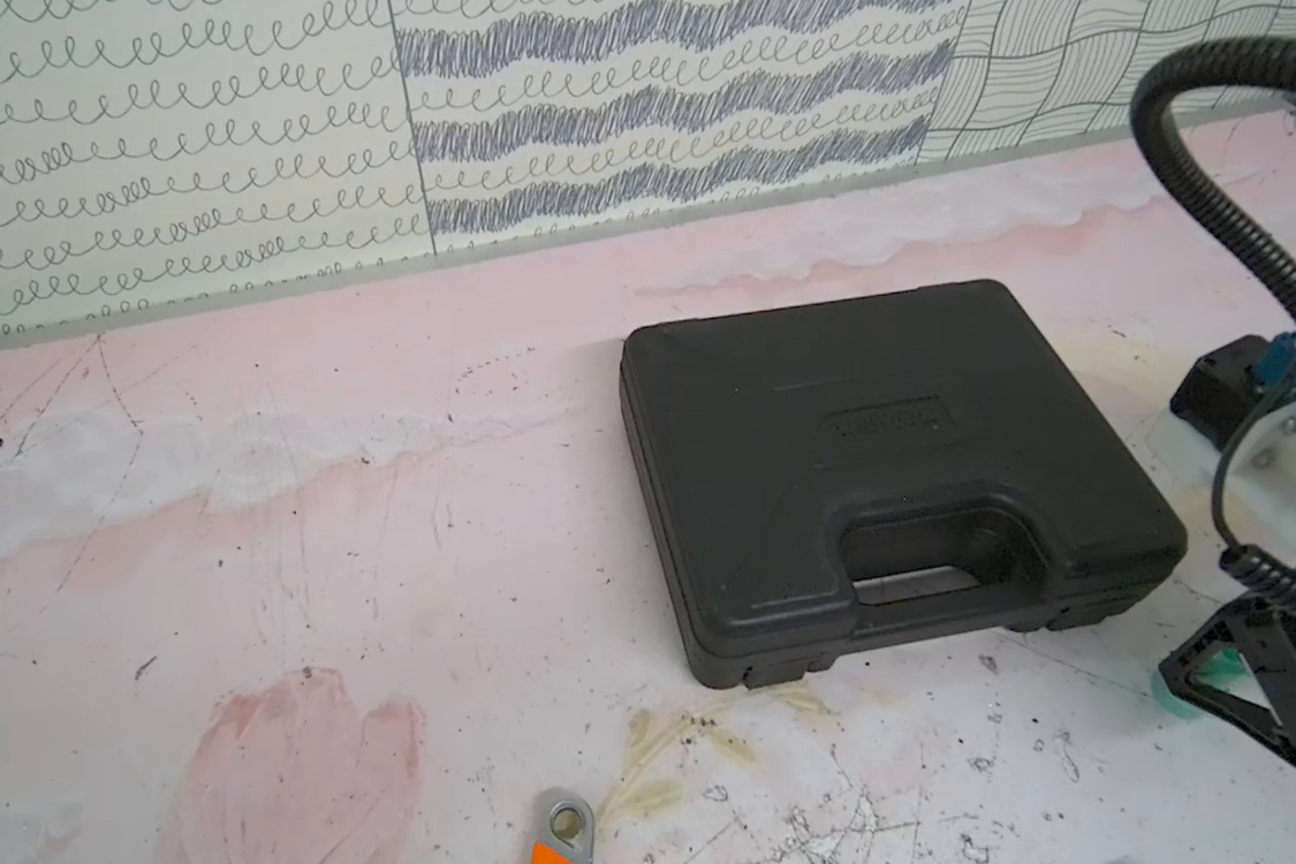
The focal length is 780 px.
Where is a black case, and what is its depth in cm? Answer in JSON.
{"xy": [881, 441], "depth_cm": 38.0}
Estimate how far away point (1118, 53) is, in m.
0.641
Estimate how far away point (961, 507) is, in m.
0.366
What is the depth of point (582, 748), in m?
0.363
